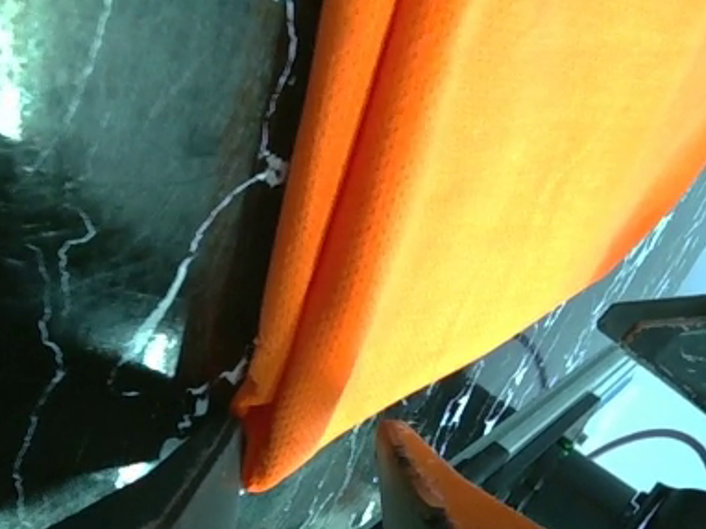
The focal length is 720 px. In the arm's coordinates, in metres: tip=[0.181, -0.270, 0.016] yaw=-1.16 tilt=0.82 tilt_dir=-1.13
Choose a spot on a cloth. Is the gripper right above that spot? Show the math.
Cloth: at (535, 67)
Where the gripper would land: (300, 440)
Error right in the image ~ 0.063 m
Error up in the image ~ 0.058 m
Image right, in the arm's axes = (cos(yaw), sin(yaw)) = (cos(-1.16), sin(-1.16)) = (0.399, -0.917)
Image up, in the arm's axes = (-sin(yaw), cos(yaw)) = (0.917, 0.399)
Move = error right * image right + error up * image up = 0.063 * (0.399, -0.917) + 0.058 * (0.917, 0.399) = (0.078, -0.035) m
Goal = tip + move = (0.181, -0.270) + (0.078, -0.035) = (0.259, -0.305) m
Length of the move = sqrt(0.078**2 + (-0.035)**2) = 0.085 m
Lined up (within 0.02 m)? 0.085 >= 0.02, so no
